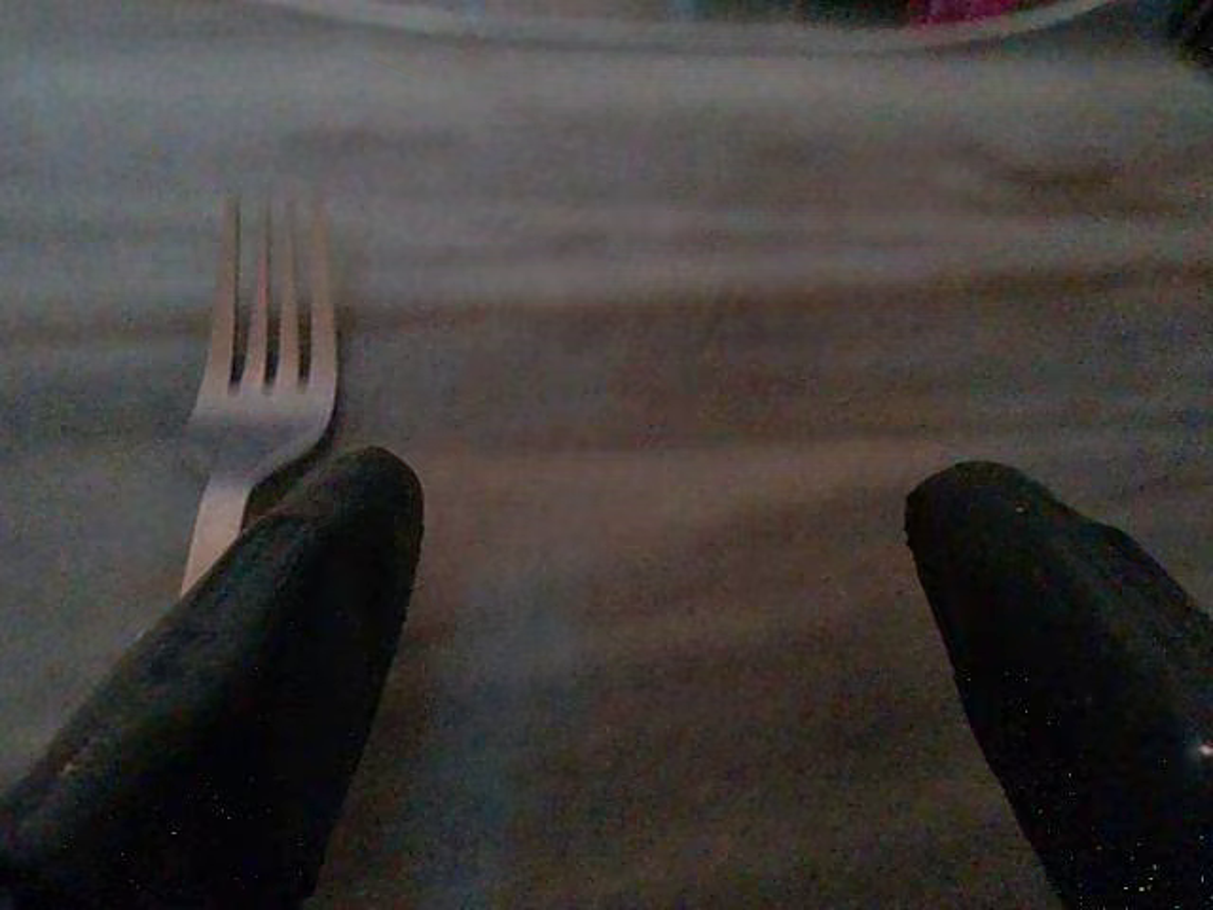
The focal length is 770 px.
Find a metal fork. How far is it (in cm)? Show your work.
Position in the image: (268, 416)
Edge pixels: (199, 390), (330, 412)
Span in the image = sqrt((330 - 199)**2 + (412 - 390)**2) = 133 px
True span ~ 2.3 cm
Distance from the camera = focal length * true span / span in the image = 770 * 2.3 / 133 = 13.3 cm
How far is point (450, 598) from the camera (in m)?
0.11
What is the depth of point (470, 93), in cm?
19.6
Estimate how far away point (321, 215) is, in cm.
15.9
